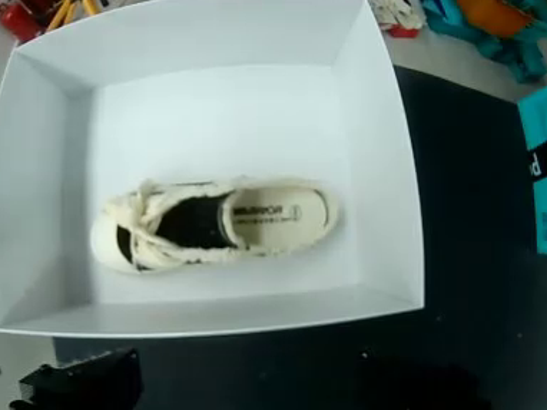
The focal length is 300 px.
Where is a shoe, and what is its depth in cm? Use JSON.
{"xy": [158, 227], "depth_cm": 27.9}
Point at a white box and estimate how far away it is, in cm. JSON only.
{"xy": [225, 83], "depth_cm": 33.8}
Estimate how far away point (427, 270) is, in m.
0.35
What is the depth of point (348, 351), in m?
0.35
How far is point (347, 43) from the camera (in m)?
0.27
